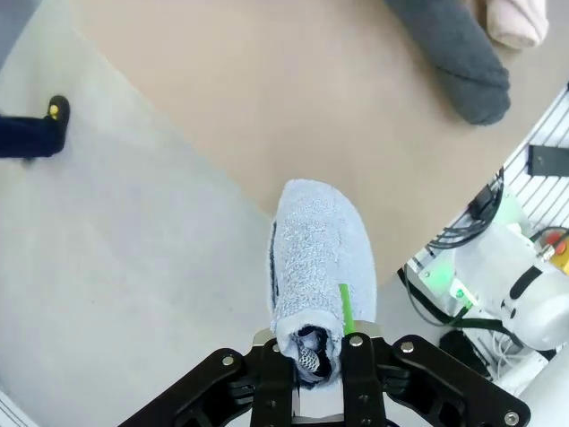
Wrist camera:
As far as I can tell, the lavender-blue cone towel at pixel <315, 258> is 5.7 inches from the camera.
Between pixel <280, 382> and pixel <303, 222>, the one more in the foreground is pixel <280, 382>.
Between pixel <264, 135> and pixel <91, 177>, the more distant from the lens is pixel <91, 177>.
